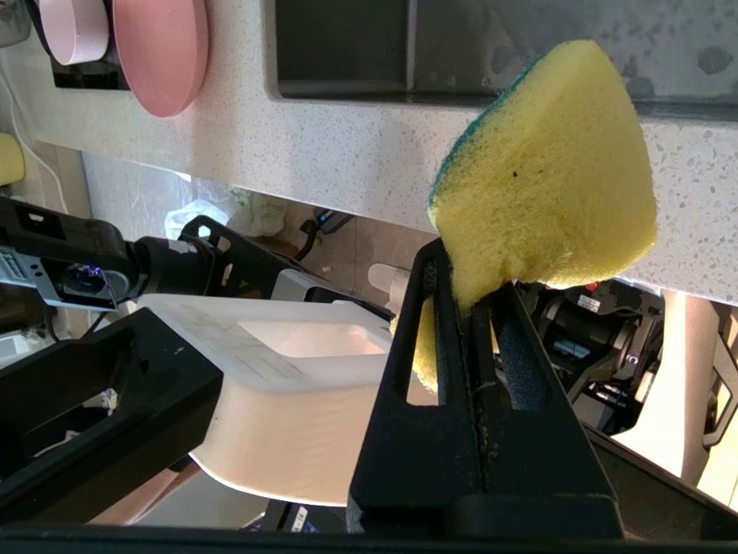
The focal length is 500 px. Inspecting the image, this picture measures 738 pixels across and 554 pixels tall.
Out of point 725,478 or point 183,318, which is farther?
point 725,478

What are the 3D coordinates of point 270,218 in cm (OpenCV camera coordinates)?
(-39.1, -23.4, 202.4)

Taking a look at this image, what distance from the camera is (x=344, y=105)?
0.460m

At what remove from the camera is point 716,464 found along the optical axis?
3.652 feet

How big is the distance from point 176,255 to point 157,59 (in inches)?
9.76

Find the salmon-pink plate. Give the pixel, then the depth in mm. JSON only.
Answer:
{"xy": [163, 47], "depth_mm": 635}

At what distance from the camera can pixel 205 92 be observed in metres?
0.614

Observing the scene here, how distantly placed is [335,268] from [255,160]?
4.512ft

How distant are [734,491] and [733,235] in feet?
3.920

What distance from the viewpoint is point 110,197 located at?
330.0cm

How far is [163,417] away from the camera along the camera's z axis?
258mm

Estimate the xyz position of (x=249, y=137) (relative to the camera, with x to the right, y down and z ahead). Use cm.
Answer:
(-13.3, -15.7, 57.1)

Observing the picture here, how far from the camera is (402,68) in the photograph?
657 millimetres

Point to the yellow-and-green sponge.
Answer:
(547,177)

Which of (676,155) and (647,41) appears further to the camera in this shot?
(647,41)

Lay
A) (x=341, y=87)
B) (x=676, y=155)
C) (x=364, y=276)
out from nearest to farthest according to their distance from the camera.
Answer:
(x=676, y=155), (x=341, y=87), (x=364, y=276)

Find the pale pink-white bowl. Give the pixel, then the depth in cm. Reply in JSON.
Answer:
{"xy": [73, 27], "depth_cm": 70.9}

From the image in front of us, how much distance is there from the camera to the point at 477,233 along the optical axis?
0.122 meters

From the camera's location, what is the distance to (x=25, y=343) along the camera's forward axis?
4.637 feet

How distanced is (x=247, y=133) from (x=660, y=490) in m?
0.526
